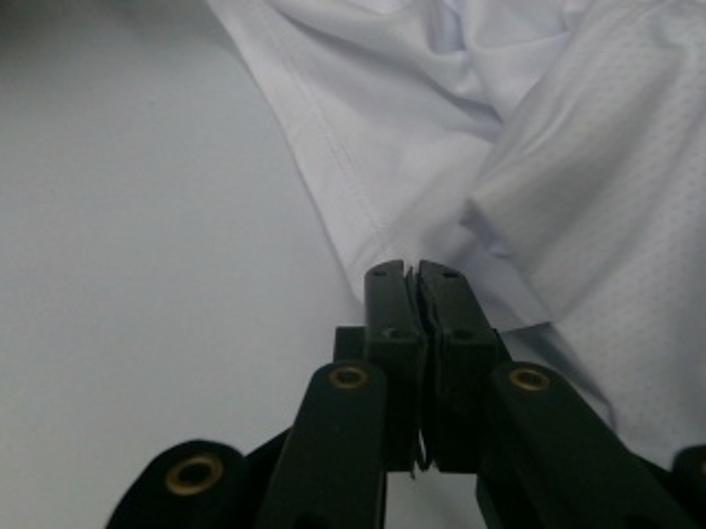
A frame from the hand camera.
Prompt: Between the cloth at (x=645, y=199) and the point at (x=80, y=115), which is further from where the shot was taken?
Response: The point at (x=80, y=115)

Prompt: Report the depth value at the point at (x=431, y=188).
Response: Around 0.123 m

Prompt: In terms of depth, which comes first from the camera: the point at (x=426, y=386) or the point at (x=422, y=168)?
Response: The point at (x=426, y=386)

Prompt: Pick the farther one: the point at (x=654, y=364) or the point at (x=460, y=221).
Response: The point at (x=460, y=221)

